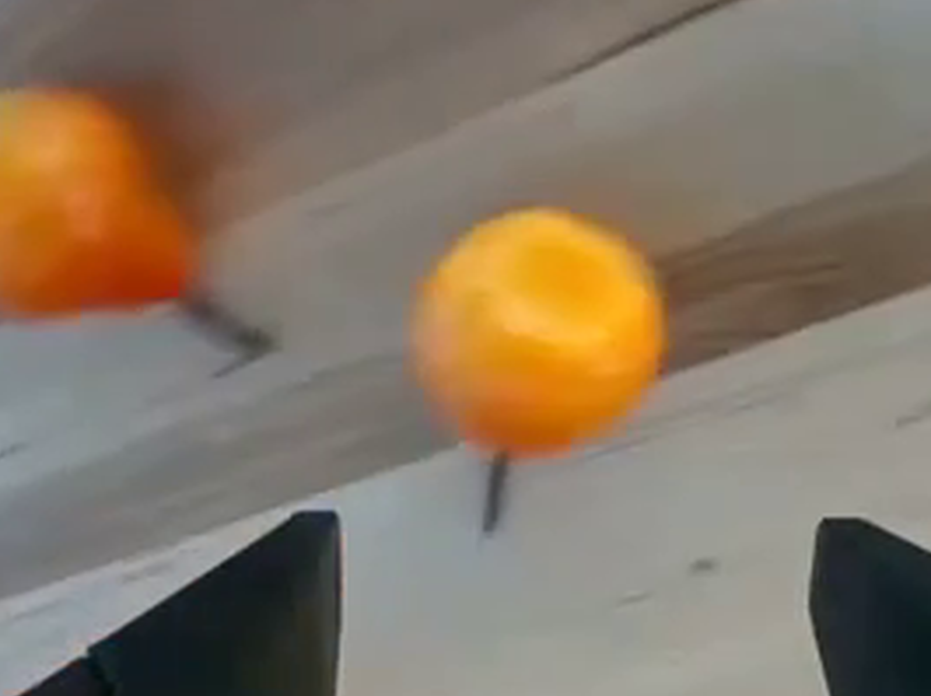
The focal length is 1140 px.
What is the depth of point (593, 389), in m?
0.140
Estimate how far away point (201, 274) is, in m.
0.173
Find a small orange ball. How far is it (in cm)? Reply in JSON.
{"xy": [540, 327], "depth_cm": 13.6}
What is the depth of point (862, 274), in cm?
15.4
